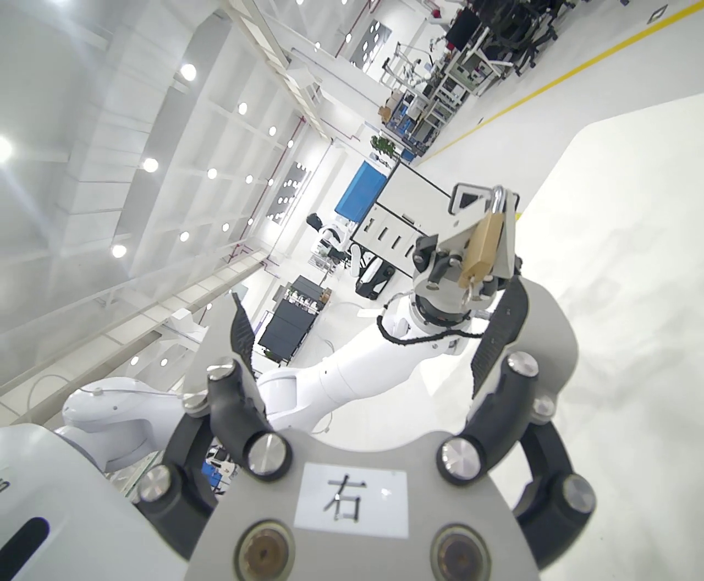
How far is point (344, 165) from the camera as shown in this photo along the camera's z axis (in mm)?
7416

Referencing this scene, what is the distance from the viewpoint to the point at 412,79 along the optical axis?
6.28 meters

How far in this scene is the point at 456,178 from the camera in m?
3.85

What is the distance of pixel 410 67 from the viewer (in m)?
6.28

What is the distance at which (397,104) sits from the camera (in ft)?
20.96

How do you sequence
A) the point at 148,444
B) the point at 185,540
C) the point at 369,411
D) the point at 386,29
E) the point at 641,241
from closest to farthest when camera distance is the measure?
1. the point at 185,540
2. the point at 641,241
3. the point at 148,444
4. the point at 369,411
5. the point at 386,29

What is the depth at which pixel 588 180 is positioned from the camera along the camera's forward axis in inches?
16.50

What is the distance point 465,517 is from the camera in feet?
0.19

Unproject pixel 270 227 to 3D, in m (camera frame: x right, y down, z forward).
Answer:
(-2.594, -1.444, 7.956)

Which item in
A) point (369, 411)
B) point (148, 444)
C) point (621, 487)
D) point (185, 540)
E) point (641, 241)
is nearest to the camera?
point (185, 540)

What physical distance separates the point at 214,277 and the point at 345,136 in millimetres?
5535

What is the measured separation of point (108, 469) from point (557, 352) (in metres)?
0.62

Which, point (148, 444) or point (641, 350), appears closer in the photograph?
point (641, 350)

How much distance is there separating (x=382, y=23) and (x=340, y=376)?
8.89 meters

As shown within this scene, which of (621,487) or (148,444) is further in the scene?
(148,444)

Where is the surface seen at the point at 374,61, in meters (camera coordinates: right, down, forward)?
(0.468, -5.479, 6.542)

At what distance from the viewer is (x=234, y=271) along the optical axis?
7733mm

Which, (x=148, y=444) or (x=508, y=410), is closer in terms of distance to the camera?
(x=508, y=410)

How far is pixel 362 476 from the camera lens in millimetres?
63

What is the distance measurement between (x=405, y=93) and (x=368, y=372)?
300.15 inches

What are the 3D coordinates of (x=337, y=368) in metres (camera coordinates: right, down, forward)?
(-0.029, 0.155, 0.426)

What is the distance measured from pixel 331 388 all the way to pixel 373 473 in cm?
39.1

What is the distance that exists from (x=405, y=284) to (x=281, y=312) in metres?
3.82
